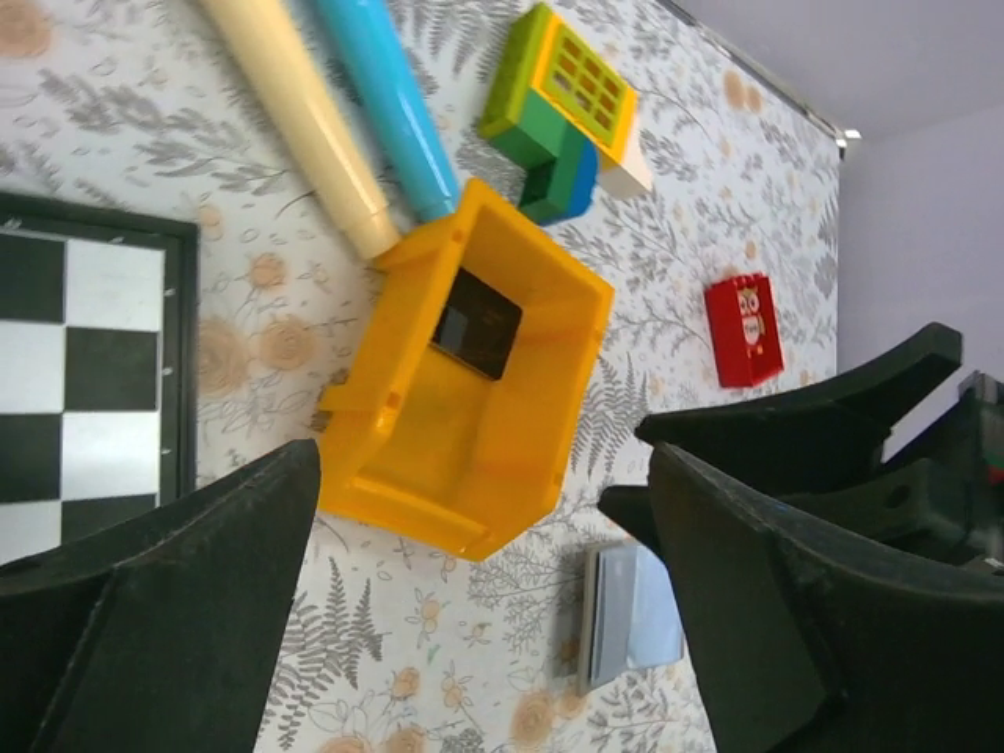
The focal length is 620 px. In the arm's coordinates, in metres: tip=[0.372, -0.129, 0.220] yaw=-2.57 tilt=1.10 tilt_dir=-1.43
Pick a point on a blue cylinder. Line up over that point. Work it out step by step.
Blue cylinder: pixel (361, 27)
Where the gripper would land: (223, 439)
Gap right in the picture: about 0.051 m
Gap up in the picture: about 0.218 m
Picture right, in the arm's axes = (cos(yaw), sin(yaw)) = (cos(-2.57), sin(-2.57)) = (-0.841, -0.541)
Picture up, in the arm's axes = (-sin(yaw), cos(yaw)) = (0.541, -0.841)
Move = gap right * picture right + gap up * picture up = 0.051 * (-0.841, -0.541) + 0.218 * (0.541, -0.841) = (0.075, -0.211) m
Goal = tip + move = (0.372, -0.129) + (0.075, -0.211) = (0.447, -0.340) m
Distance to move = sqrt(0.075^2 + (-0.211)^2) = 0.224 m
Lined up before moving (within 0.02 m)? 0.224 >= 0.02, so no
